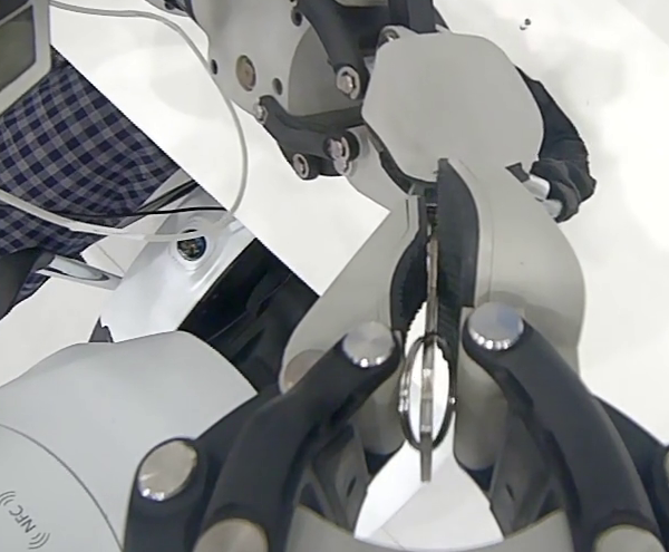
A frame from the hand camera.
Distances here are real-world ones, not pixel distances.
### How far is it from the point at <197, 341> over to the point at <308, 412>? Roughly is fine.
Looks like 493mm.

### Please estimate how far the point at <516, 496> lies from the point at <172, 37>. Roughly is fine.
They're about 506mm apart.

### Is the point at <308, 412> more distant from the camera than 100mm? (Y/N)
N

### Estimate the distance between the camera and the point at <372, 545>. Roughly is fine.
It's about 66mm away.

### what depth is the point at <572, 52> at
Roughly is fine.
356mm or so.

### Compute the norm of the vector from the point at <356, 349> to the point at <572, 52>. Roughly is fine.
They're about 365mm apart.

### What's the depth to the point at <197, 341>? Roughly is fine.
It's about 555mm away.

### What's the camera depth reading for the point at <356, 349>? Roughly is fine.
87mm from the camera.

